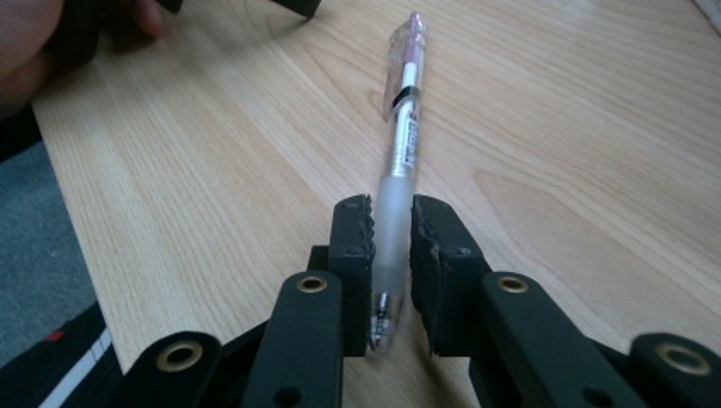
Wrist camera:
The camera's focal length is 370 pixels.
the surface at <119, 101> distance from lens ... 18 cm.
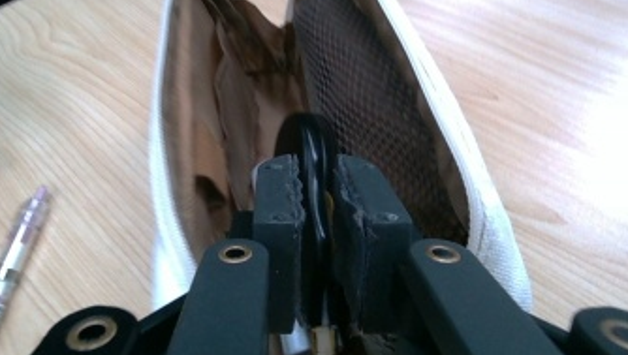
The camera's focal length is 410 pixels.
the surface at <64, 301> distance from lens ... 20 cm.
